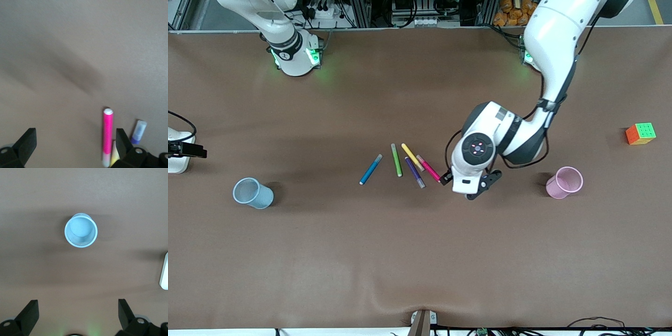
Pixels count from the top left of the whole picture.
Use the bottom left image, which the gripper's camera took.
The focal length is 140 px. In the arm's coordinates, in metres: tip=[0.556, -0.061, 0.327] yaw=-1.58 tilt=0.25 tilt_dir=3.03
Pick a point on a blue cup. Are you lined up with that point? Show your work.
Blue cup: at (80, 230)
Going straight down, the gripper lands at: (85, 242)
Gap right in the picture ≈ -0.017 m
Gap up in the picture ≈ 0.019 m
Picture right, in the arm's axes = (cos(yaw), sin(yaw)) = (cos(-1.58), sin(-1.58)) = (-0.009, -1.000)
Picture up, in the arm's axes = (-sin(yaw), cos(yaw)) = (1.000, -0.009)
Move = gap right · picture right + gap up · picture up = -0.017 · (-0.009, -1.000) + 0.019 · (1.000, -0.009) = (0.019, 0.017) m
New position = tip + move = (0.556, -0.061) + (0.019, 0.017) = (0.575, -0.044) m
Distance to move = √(0.019² + 0.017²) = 0.025 m
Lined up (within 0.02 m)? 0.025 ≥ 0.02, so no
